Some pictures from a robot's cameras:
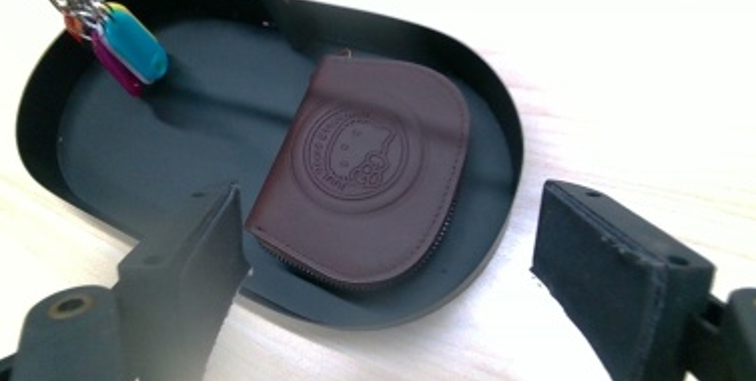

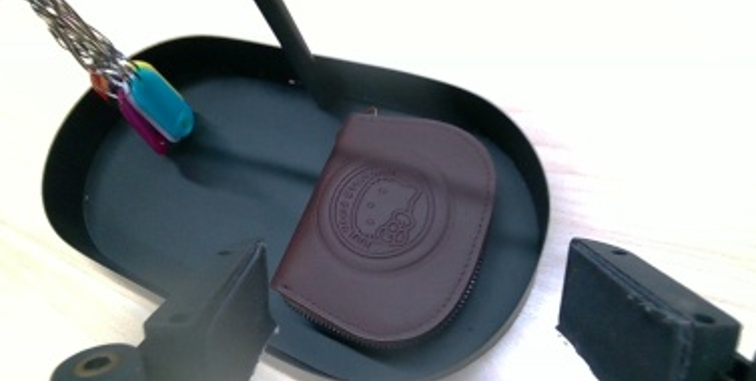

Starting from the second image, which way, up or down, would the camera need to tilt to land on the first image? down
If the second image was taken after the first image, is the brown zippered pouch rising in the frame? no
